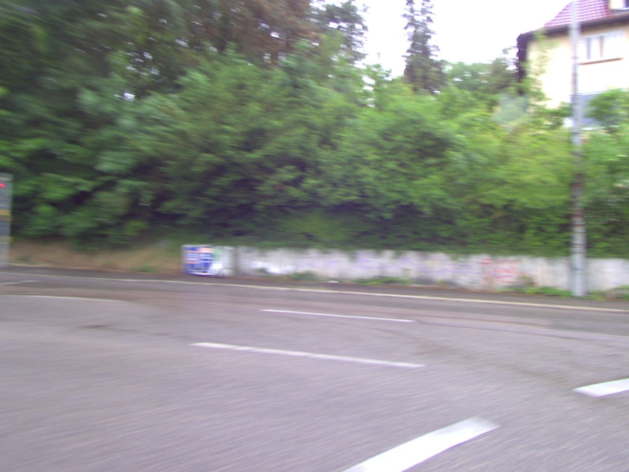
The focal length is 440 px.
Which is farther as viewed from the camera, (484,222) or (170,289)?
(484,222)

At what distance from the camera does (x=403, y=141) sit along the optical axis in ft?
43.9

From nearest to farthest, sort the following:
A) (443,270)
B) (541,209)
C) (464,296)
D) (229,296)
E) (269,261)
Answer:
1. (229,296)
2. (464,296)
3. (541,209)
4. (443,270)
5. (269,261)

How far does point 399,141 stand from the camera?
13358mm

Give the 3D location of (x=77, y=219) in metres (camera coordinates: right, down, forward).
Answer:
(-9.07, -0.60, 17.13)

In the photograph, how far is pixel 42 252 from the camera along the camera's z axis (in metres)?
17.9

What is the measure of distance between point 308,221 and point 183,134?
493cm

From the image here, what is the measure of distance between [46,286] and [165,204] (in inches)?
271

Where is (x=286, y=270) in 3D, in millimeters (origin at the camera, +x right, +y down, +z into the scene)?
(-1009, 1215, 16009)

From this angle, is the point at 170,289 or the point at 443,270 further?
the point at 443,270

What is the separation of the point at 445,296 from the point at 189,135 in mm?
8987

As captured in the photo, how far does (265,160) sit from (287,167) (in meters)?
0.88

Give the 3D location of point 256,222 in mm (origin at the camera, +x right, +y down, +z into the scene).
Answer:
(-2118, -477, 16305)

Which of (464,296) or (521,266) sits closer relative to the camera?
(464,296)

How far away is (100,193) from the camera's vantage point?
16.5 metres

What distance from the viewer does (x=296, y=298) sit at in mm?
11237

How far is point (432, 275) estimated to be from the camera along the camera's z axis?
14.5m

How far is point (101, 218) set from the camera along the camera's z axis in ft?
58.1

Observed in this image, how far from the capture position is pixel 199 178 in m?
15.8

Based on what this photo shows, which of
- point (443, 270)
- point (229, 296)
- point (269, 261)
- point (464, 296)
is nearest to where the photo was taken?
point (229, 296)

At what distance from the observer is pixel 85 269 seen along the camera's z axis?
1679 cm

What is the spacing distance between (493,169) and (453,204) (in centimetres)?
170

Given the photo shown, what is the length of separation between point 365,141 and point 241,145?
469 cm
